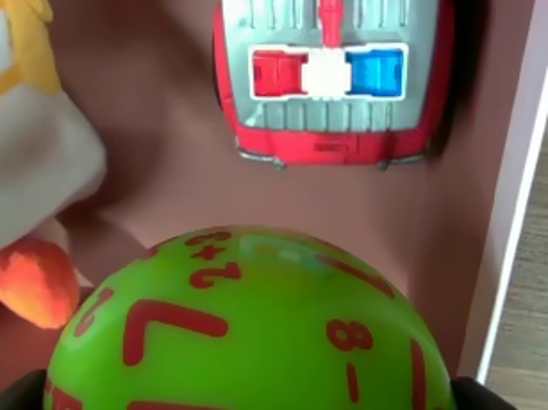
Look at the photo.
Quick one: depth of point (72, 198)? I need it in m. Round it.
0.19m.
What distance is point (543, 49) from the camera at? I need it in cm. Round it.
About 9cm from the camera.
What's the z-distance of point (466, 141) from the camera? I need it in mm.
Approximately 136mm.
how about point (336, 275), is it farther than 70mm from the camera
yes
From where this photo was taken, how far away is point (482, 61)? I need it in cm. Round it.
The depth is 12cm.
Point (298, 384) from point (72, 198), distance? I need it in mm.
Roughly 135mm.
